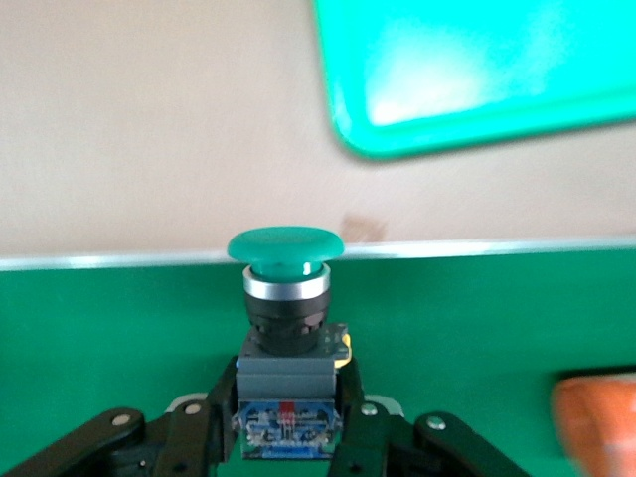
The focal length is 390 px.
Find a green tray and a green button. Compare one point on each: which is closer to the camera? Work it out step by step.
Green tray: pixel (467, 330), depth ≈ 18.1 cm
Green button: pixel (281, 253), depth ≈ 11.9 cm
Compare the depths: 11.9 < 18.1
Closer: green button
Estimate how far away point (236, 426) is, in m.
0.129
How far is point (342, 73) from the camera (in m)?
0.221
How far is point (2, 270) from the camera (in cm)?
19.6
